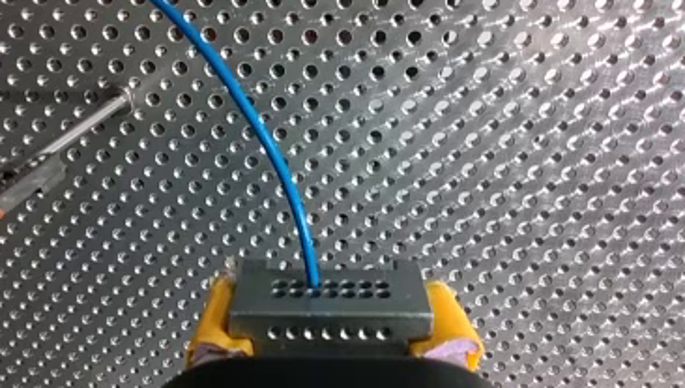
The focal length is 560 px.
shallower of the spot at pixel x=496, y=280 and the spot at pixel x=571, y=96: the spot at pixel x=571, y=96
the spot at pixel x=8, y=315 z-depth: 44.2 cm
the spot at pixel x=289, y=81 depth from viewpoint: 34.3 cm
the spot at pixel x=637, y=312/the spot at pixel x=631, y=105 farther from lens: the spot at pixel x=637, y=312
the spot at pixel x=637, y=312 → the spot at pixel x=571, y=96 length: 16.7 cm
